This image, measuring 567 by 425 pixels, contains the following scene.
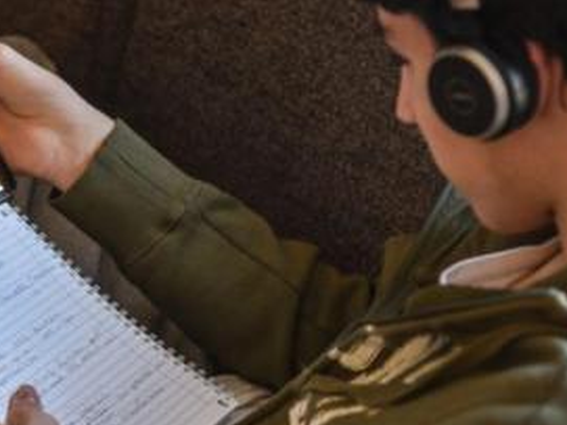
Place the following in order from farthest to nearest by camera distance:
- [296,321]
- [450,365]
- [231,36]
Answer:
1. [231,36]
2. [296,321]
3. [450,365]

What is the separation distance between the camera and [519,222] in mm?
765

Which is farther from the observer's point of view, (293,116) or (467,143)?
(293,116)

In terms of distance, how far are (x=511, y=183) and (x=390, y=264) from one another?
0.22 metres

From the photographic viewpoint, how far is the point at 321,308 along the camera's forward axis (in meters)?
1.00

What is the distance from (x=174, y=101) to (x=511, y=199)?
0.56 metres

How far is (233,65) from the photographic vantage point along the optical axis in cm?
119

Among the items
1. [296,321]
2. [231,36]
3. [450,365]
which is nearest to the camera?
[450,365]

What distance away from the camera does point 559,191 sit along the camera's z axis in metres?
0.74

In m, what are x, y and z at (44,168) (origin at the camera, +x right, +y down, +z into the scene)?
(-0.20, -0.04, 1.02)

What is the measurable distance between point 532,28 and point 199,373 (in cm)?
43

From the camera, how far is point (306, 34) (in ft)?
3.69

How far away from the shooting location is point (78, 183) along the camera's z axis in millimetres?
1001

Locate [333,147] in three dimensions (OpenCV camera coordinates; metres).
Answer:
(0.04, -0.06, 1.12)

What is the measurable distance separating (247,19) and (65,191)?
0.27 meters

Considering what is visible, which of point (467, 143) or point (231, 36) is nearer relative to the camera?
point (467, 143)

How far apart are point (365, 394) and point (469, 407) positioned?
0.11 m

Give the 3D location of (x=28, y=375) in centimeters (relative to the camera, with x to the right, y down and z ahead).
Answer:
(-19, 12, 91)

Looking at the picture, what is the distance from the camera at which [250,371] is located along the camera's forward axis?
100 cm

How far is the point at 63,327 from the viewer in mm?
948

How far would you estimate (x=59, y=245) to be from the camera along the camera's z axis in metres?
1.10

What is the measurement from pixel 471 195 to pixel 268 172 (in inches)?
17.2

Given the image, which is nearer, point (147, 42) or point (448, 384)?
point (448, 384)
